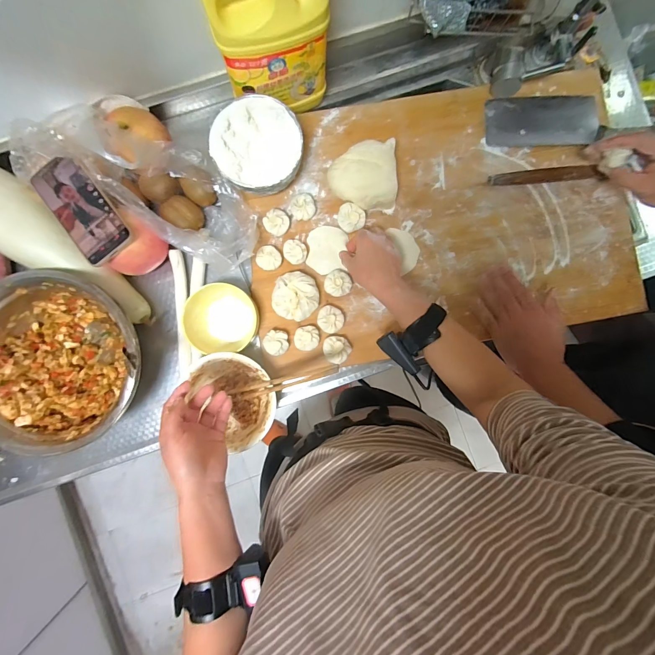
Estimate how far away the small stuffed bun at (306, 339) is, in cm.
51.6
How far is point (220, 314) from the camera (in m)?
0.49
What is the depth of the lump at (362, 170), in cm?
51.5
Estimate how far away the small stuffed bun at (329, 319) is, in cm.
52.1
